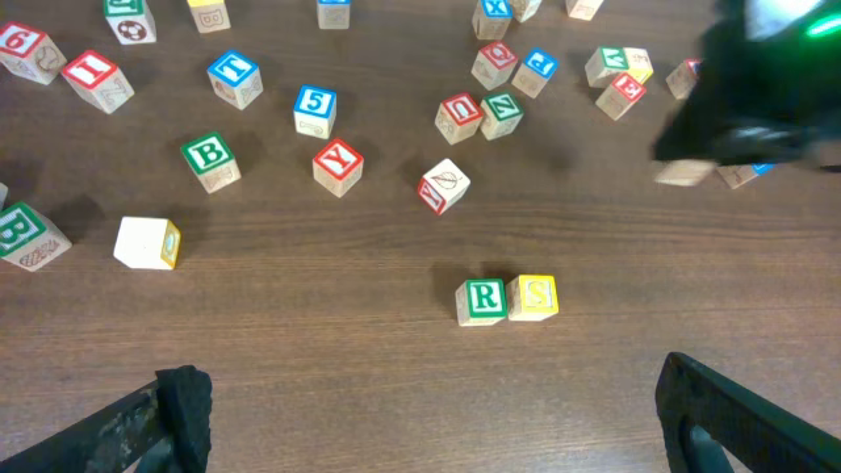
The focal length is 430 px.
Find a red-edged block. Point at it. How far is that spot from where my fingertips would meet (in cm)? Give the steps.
Where the fingertips would meet: pixel (416, 388), depth: about 9.5 cm
Red-edged block: pixel (92, 67), depth: about 33.6 cm
Forward = object depth - fingertip depth = 33.6 - 9.5 = 24.1 cm
Right of the fingertips: about -26.0 cm
Down from the fingertips: about -16.9 cm
Straight-line distance = sqrt(forward^2 + right^2 + down^2) = sqrt(24.1^2 + (-26.0)^2 + (-16.9)^2) = 39.3 cm
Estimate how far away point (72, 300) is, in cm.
30.0
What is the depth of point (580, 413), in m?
0.335
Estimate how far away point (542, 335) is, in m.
0.353
